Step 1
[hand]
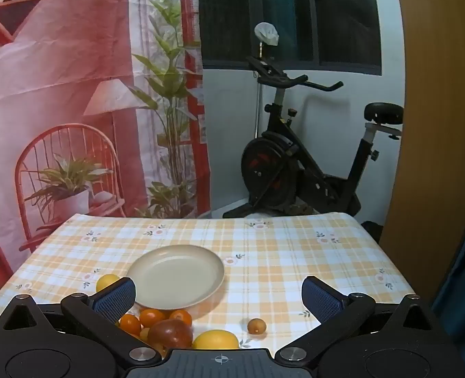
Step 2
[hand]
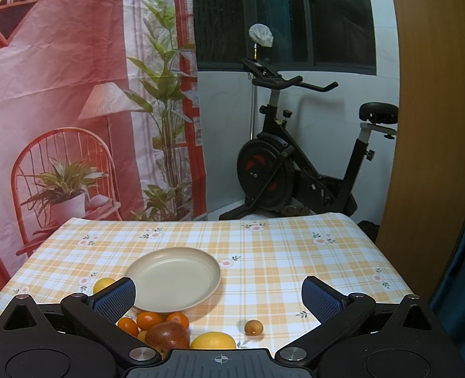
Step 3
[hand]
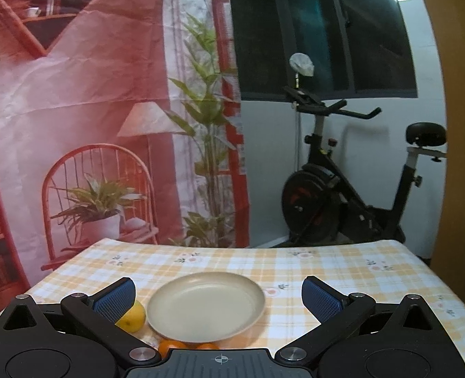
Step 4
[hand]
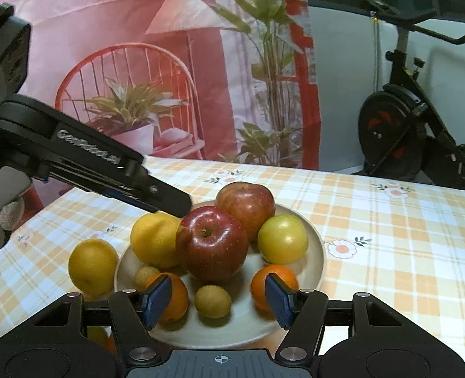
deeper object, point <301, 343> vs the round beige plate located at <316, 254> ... The round beige plate located at <316, 254>.
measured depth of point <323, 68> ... 126.8 cm.
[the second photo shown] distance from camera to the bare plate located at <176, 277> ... 48.3 cm.
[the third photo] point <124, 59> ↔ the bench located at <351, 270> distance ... 93.4 cm.
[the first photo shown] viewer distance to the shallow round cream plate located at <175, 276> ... 48.0 cm.
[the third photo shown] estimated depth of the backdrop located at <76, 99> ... 67.4 cm.
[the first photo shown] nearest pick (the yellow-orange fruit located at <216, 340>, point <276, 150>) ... The yellow-orange fruit located at <216, 340>.
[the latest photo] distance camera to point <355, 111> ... 136.6 cm.
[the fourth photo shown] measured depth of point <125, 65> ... 59.2 cm.
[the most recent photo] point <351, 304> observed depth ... 8.3 cm.
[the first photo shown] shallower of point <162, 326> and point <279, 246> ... Point <162, 326>.
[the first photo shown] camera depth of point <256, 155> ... 164.1 cm.
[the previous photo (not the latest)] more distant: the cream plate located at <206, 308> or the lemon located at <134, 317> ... The cream plate.
